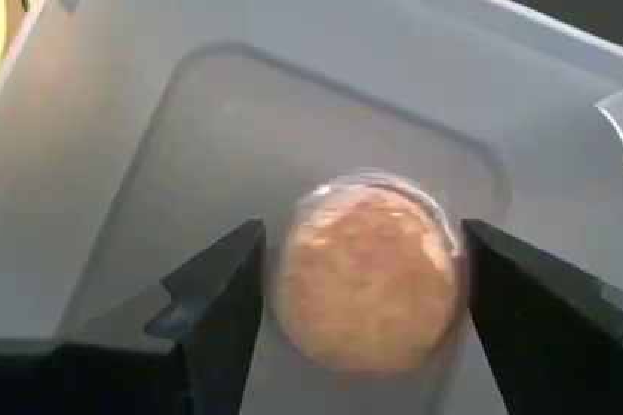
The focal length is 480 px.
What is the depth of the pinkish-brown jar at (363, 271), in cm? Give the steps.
Actual span ≈ 3.3 cm
Endpoints: (286, 238), (460, 314)
Span in pixels = √((460 - 286)² + (314 - 238)²) = 190 px
Distance from the camera = focal length × actual span / span in pixels = 480 × 3.3 / 190 = 8.3 cm
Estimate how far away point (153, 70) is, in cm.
15.2
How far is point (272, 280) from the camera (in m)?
0.09
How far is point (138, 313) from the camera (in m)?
0.06
